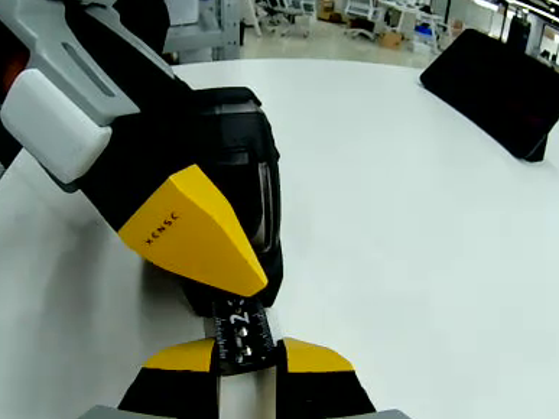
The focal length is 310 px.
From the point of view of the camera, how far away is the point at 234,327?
114mm

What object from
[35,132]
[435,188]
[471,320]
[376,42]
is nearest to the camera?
[35,132]

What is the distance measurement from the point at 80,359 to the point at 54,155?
103 mm

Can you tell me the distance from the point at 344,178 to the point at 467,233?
0.105 m

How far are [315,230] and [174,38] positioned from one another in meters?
0.817

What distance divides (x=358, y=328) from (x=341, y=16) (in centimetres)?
454.4

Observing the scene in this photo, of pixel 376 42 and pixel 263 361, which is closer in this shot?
pixel 263 361

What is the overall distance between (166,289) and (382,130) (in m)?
0.251

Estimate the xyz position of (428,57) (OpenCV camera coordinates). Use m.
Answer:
(1.905, -1.839, 3.148)

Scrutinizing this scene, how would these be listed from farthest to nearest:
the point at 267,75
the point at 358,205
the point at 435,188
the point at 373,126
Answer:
1. the point at 267,75
2. the point at 373,126
3. the point at 435,188
4. the point at 358,205

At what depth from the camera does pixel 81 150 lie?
0.233 feet

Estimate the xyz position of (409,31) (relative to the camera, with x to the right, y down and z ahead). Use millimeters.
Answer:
(1720, -2214, 3165)

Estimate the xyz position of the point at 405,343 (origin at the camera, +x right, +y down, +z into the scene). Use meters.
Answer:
(0.065, 0.068, 0.137)

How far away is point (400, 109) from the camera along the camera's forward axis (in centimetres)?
34.5

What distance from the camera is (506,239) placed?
0.643 feet

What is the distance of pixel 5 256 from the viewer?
0.142 meters

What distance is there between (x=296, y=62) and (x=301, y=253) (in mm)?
373

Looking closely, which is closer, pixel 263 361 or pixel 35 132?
pixel 35 132

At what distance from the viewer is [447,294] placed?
0.159 metres

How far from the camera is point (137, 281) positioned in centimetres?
15.1

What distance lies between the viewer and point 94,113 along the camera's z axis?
71 mm

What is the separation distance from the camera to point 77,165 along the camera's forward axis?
7.3 cm
